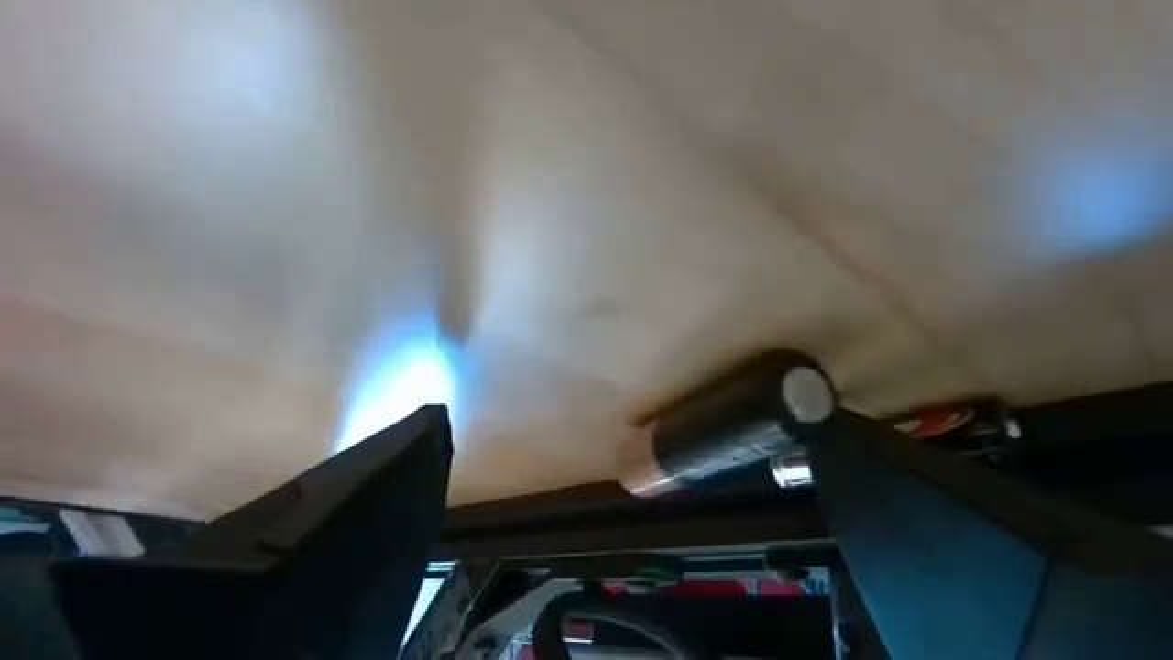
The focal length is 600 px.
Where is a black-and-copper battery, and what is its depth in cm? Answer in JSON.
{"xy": [735, 424], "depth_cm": 9.6}
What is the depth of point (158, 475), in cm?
21.4
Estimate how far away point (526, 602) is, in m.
0.19
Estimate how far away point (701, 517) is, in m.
0.15
